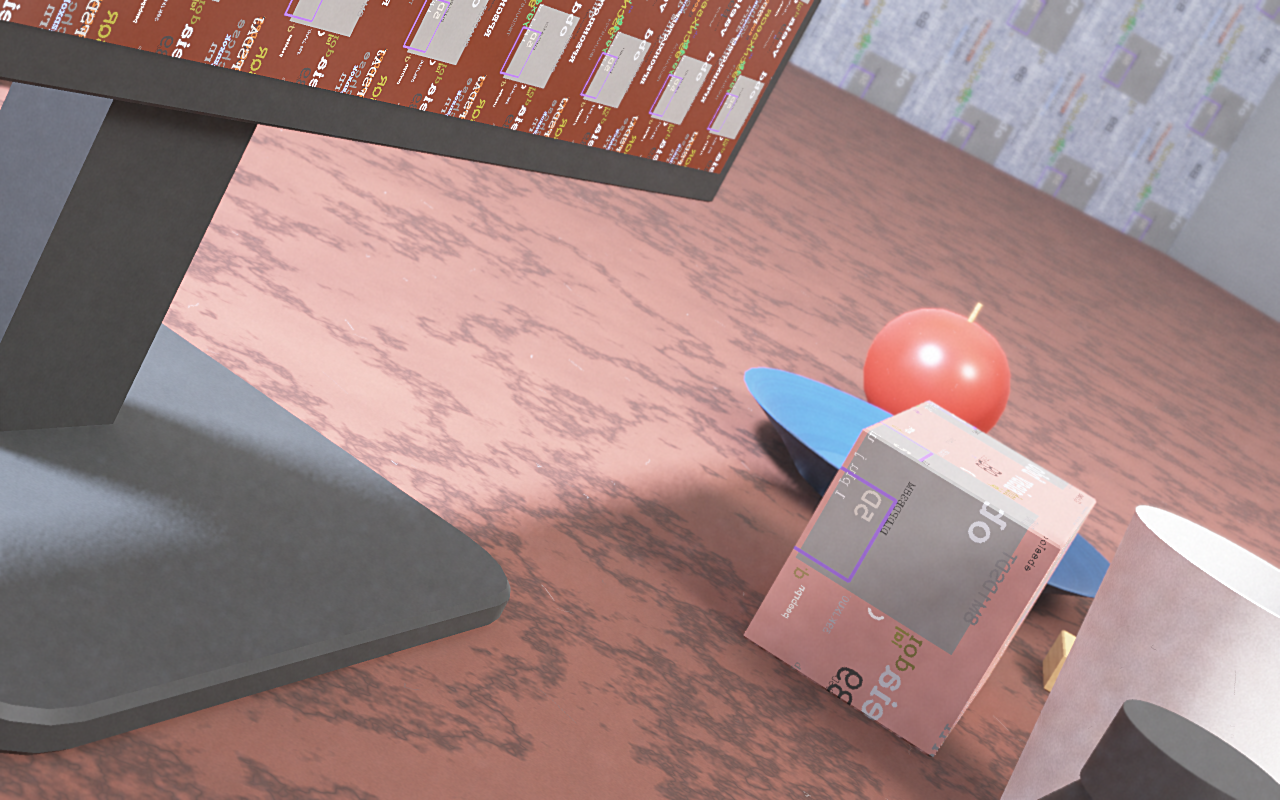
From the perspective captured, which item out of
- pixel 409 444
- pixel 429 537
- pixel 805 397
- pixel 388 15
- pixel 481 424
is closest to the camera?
pixel 388 15

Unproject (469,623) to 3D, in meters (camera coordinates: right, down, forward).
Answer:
(-0.043, 0.056, 0.508)

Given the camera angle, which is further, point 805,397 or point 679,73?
point 805,397

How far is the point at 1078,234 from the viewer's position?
151.18 inches

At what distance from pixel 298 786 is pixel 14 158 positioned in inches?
5.89

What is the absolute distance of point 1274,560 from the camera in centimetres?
131.3

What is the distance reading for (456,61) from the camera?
519mm

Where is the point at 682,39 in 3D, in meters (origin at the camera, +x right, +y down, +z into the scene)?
(0.013, -0.112, 0.631)

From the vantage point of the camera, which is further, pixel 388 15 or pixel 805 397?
pixel 805 397

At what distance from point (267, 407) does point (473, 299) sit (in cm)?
29.6

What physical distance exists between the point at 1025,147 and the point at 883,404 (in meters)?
3.88

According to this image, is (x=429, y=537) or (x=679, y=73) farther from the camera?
(x=679, y=73)

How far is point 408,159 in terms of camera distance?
1.07 m

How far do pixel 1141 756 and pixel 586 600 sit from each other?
294mm

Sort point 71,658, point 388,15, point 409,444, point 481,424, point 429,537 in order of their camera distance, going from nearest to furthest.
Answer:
1. point 71,658
2. point 388,15
3. point 429,537
4. point 409,444
5. point 481,424

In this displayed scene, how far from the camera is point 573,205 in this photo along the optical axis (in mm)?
1205

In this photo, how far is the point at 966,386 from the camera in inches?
39.86

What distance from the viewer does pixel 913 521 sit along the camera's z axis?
60.2cm

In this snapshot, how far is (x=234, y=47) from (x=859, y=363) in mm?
799

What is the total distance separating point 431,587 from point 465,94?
131 mm

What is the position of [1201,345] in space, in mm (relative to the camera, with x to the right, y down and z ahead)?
(770, -75, 2776)

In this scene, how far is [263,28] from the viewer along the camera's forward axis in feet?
1.44

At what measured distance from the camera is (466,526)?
588mm
